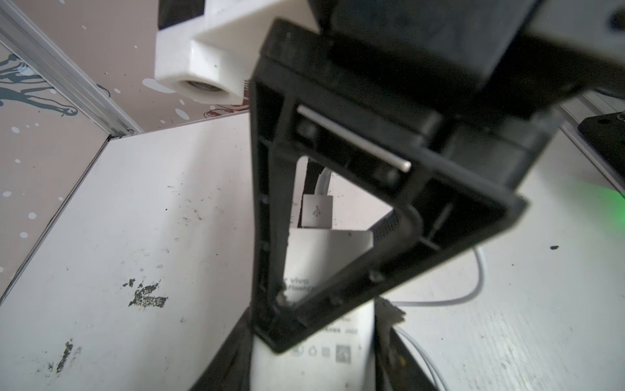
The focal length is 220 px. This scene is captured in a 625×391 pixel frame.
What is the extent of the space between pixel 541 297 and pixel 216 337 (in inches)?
11.11

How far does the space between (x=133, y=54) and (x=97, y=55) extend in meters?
0.064

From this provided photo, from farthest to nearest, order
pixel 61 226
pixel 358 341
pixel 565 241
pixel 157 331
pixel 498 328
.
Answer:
pixel 61 226, pixel 157 331, pixel 565 241, pixel 498 328, pixel 358 341

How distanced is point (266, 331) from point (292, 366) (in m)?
0.014

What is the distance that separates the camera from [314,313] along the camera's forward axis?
0.224 feet

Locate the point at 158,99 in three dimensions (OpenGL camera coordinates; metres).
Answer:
(-0.317, 0.176, -0.454)

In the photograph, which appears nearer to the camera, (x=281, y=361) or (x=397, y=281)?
(x=397, y=281)

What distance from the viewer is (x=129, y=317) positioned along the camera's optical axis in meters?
0.238

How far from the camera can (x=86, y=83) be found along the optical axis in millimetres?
418

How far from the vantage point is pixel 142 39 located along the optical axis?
36.6cm

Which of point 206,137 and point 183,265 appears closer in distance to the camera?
point 183,265

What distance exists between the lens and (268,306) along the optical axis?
74 mm

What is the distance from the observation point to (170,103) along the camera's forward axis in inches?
18.19

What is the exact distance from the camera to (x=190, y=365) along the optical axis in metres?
0.202

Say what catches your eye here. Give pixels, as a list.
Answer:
- white charger (325, 257)
- USB connector (316, 212)

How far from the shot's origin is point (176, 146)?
0.386 meters

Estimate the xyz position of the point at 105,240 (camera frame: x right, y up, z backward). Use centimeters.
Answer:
(-28.4, -6.5, -30.3)

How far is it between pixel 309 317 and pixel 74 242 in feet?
1.376
